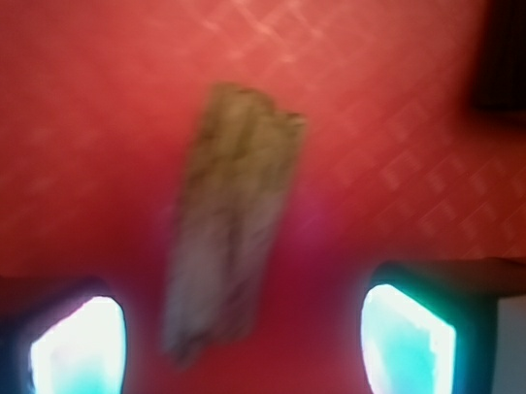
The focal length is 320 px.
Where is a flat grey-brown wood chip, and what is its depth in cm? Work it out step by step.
Position in the image: (229, 228)
Opposite edges: (183, 360), (263, 93)
Size in pixels = sqrt((263 - 183)^2 + (360 - 93)^2) = 279 px
Real size ≈ 6.8 cm
Distance from the camera = focal length * real size / size in pixels = 320 * 6.8 / 279 = 7.8 cm
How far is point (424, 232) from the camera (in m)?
0.074
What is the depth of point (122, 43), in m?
0.067
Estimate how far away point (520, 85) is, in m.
0.055
